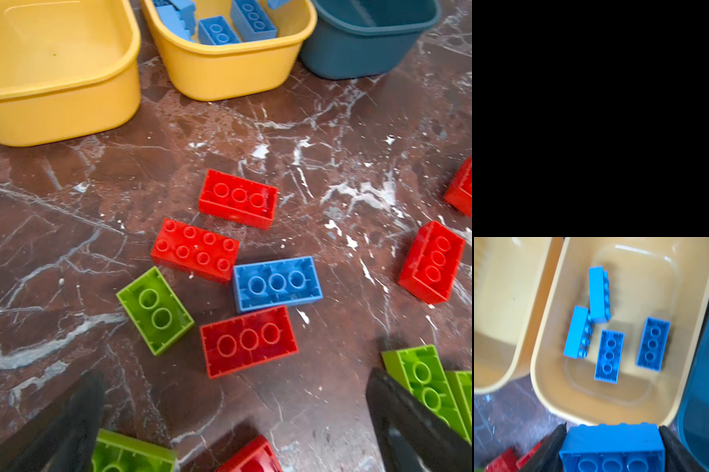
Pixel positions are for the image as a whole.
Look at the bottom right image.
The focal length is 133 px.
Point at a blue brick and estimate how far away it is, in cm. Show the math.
Location: (612, 446)
Opposite edges: (561, 447), (664, 447)
Size in the image = 664 - 561 = 103 px
Physical size ≈ 5.2 cm
Distance = focal length * physical size / size in the image = 133 * 5.2 / 103 = 6.7 cm
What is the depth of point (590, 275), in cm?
17.7
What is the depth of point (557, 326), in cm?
16.9
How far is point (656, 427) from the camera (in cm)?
7.5
